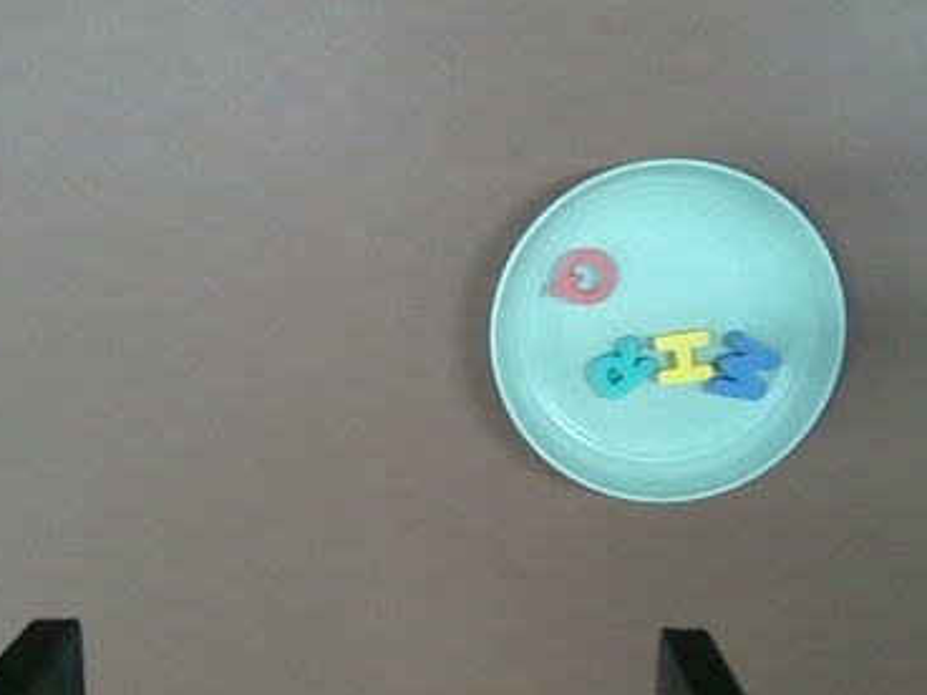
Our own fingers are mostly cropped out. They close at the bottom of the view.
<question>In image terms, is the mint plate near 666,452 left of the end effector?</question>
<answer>No.</answer>
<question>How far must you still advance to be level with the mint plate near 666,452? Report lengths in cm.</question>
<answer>41.9</answer>
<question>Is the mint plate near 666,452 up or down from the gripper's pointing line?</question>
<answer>down</answer>
